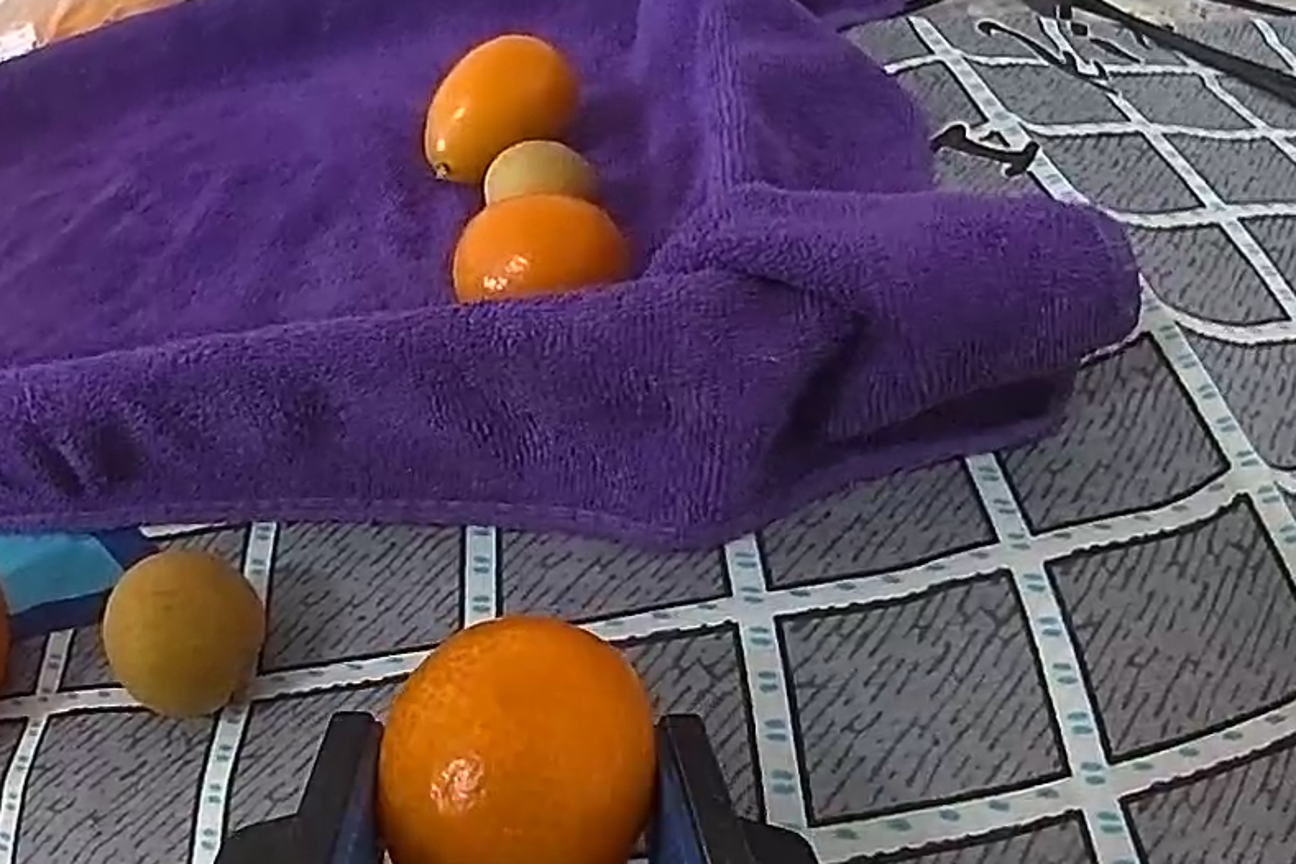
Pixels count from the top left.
### If someone blew on the towel at (235, 289) from the side facing away from the middle of the photo, which way would it drift in the image, right or left?
Right.

### Moving sideways at a steady speed, the towel at (235, 289) would exit the picture slowest by heading which way, right or left?
Right.

